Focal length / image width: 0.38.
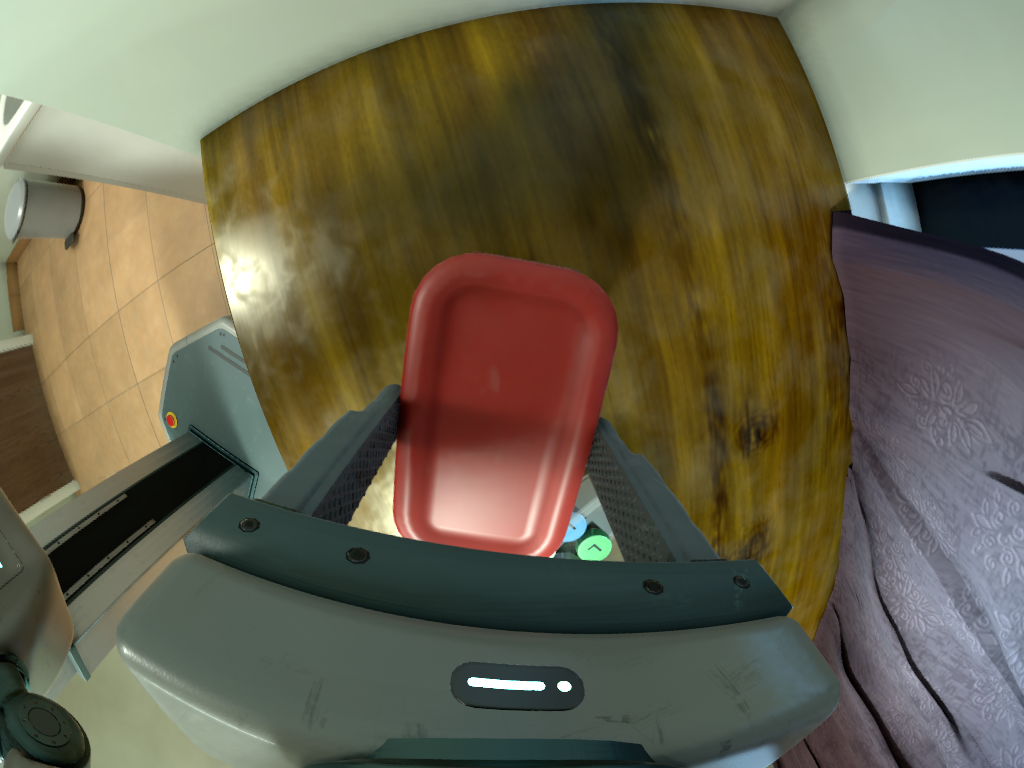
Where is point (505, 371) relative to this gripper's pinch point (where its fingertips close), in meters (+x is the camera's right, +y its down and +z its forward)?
(0.006, -0.026, -0.023)

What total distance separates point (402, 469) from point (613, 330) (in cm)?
12.5

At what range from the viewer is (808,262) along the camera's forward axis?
287mm

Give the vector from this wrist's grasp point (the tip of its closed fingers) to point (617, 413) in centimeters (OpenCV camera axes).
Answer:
(9.5, 0.4, 10.6)

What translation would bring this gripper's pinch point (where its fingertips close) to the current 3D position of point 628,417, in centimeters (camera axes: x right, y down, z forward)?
(10.5, 0.7, 10.7)

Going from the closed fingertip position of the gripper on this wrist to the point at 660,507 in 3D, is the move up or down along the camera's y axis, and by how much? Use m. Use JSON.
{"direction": "down", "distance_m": 0.021}

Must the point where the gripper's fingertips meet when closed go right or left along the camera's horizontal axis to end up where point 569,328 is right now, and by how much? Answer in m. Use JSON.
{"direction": "right", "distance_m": 0.035}

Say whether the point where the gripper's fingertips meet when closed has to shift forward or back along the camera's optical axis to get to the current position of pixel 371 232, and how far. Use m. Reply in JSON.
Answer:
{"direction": "forward", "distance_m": 0.065}

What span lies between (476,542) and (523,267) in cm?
15.1

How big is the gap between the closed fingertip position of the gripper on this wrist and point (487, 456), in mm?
20

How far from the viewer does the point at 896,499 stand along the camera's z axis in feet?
0.85

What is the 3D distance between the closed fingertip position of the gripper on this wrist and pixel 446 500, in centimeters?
5.0

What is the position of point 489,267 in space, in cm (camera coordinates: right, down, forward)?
(-1.0, -5.1, 16.7)

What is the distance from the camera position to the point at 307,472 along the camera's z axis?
104 millimetres

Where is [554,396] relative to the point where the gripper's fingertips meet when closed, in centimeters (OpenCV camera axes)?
(2.9, -1.4, -1.9)

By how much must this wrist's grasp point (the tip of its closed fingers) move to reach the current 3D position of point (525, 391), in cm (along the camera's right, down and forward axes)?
(1.5, -1.7, -2.0)

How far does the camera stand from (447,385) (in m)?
0.19

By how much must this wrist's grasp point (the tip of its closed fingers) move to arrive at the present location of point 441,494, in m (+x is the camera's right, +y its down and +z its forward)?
(-0.029, 0.039, -0.005)

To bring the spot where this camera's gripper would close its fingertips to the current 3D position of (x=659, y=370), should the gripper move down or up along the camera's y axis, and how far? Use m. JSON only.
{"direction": "up", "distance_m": 0.031}

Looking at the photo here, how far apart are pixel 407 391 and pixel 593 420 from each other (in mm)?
91
